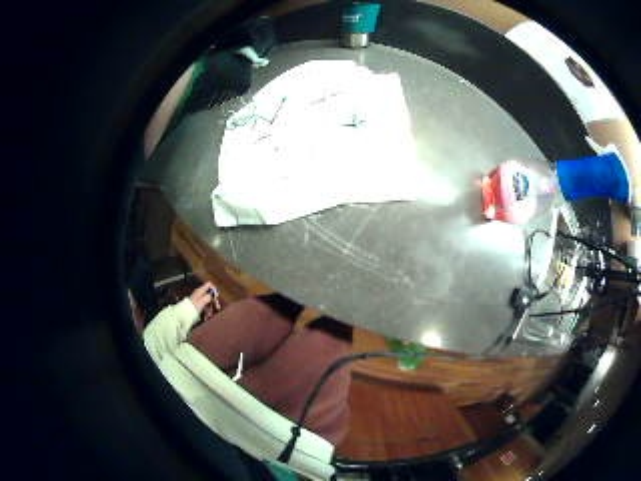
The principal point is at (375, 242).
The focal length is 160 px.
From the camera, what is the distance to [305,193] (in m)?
0.21

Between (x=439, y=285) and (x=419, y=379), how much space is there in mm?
1535

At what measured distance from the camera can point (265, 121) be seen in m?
0.19

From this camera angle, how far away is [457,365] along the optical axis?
1.17m

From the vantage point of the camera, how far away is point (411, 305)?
0.796 feet

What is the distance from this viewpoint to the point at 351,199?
222 millimetres

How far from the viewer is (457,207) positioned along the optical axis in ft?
0.80

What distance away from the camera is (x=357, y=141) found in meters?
0.21

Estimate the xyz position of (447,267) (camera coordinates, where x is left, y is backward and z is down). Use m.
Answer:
(-0.115, -0.245, 0.040)

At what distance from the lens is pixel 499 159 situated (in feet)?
0.82

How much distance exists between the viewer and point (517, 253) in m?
0.26

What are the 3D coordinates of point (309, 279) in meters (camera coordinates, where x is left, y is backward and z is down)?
(0.099, -0.228, 0.055)

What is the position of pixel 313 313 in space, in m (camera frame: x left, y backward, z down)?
(0.465, -1.097, 0.531)

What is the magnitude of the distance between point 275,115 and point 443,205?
32.8 cm

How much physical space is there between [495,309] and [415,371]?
137.0 cm

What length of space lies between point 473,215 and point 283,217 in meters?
0.30

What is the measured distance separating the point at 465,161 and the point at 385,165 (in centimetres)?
15.0

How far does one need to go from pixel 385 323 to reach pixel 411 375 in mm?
1446
